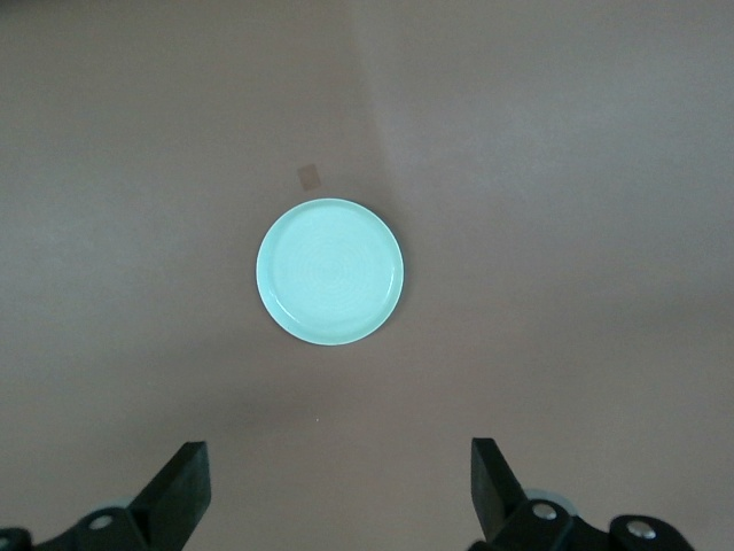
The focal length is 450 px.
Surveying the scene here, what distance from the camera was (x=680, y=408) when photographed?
1.951ft

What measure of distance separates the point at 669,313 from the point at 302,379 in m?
0.491

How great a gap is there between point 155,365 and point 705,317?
73.0cm

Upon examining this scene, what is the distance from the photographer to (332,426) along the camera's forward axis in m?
0.595

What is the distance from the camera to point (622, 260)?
1.874 feet

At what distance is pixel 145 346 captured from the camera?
58.3cm

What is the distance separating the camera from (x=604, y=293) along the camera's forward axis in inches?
22.68

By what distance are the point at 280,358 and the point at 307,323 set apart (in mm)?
61

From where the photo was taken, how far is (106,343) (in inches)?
22.92

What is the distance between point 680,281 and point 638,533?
1.955 feet

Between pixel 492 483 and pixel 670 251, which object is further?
pixel 670 251

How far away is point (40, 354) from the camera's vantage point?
0.583 meters

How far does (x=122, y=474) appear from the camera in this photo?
60.0 centimetres

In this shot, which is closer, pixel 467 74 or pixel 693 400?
pixel 467 74

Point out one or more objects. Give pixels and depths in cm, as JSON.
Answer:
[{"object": "pale green plate", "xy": [330, 272], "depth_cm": 57.4}]

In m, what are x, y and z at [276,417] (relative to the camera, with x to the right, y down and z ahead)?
(-0.125, 0.183, 0.594)

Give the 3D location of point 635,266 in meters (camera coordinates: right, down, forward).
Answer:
(0.344, -0.018, 0.572)

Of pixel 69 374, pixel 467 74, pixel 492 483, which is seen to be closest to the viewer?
pixel 492 483
